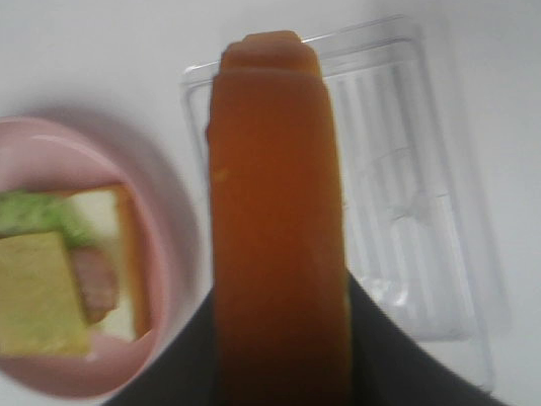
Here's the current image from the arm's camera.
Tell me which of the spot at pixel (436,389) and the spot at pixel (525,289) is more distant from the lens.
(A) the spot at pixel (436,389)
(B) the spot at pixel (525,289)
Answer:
B
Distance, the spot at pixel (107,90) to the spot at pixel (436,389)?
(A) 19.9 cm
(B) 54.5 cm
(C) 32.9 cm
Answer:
C
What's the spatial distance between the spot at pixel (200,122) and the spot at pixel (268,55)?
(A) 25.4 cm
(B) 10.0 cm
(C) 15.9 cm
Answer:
A
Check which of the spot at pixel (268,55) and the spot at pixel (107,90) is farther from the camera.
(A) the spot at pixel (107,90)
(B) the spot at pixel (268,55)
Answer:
A
